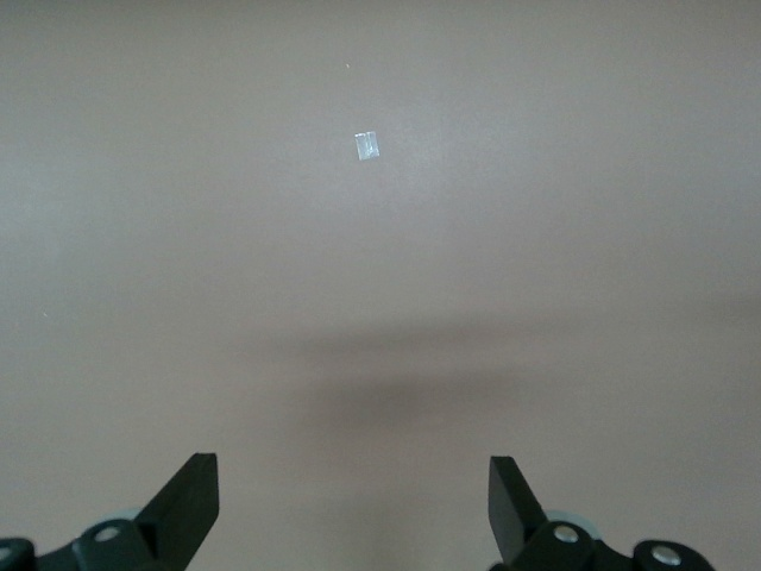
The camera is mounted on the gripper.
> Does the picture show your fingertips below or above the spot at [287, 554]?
Above.
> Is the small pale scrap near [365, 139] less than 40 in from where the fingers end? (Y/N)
Y.
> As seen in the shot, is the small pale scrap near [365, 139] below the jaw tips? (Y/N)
N.
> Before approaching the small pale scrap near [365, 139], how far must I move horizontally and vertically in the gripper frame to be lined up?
Left by 0.5 in; up by 8.1 in.
